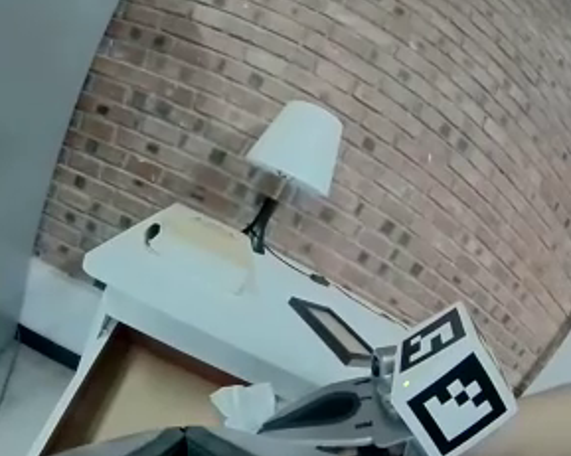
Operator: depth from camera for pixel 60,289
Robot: 78.1 cm or so.
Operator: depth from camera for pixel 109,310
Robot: 33.5 cm or so.
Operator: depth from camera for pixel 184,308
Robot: 30.2 cm or so.
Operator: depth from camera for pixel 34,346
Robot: 75.9 cm or so.
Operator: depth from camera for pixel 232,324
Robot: 33.0 cm or so.
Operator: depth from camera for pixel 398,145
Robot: 94.7 cm or so.
